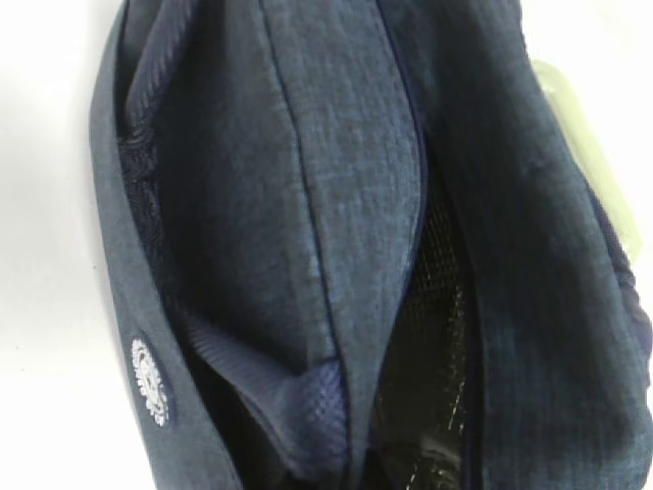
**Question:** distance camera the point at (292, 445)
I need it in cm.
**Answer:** 9.7 cm from the camera.

